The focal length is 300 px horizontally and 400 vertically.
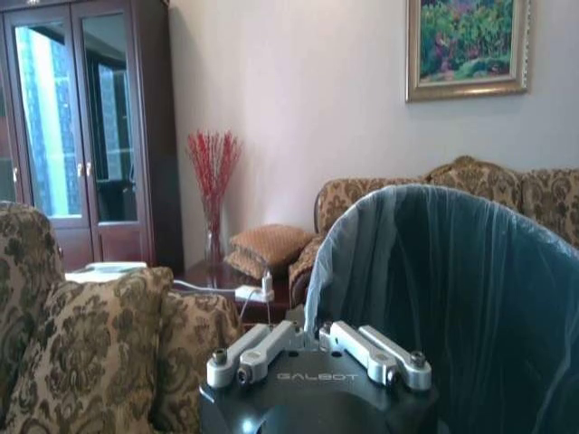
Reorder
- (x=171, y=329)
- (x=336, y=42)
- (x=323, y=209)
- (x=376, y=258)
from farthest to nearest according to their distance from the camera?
(x=336, y=42) → (x=323, y=209) → (x=171, y=329) → (x=376, y=258)

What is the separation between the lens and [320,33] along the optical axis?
217.4cm

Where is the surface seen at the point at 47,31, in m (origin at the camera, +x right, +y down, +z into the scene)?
(-1.710, -0.970, 2.026)

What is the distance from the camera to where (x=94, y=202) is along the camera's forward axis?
2.05 meters

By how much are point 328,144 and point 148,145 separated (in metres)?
1.28

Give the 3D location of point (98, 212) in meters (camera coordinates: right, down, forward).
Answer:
(-1.389, -0.027, 2.065)

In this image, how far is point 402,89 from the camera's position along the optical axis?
2130 mm

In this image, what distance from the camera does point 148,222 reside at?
6.629ft

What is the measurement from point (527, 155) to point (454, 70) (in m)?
0.68

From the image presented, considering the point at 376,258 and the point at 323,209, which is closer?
the point at 376,258

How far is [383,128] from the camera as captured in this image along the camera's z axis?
216.6cm

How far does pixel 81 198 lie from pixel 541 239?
2.50 meters

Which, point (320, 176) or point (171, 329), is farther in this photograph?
point (320, 176)

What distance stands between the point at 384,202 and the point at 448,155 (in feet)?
7.13

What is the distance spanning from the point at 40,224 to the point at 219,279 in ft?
3.16

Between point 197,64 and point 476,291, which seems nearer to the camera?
point 476,291

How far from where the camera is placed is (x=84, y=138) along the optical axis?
2.02 m

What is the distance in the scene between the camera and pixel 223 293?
162.5cm

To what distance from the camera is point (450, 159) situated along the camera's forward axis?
2.12m

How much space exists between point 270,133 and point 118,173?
3.624 ft

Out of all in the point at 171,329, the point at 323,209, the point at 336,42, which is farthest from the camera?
the point at 336,42

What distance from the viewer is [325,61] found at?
7.167ft

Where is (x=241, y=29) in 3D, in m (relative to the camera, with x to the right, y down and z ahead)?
(-0.408, -1.088, 2.248)
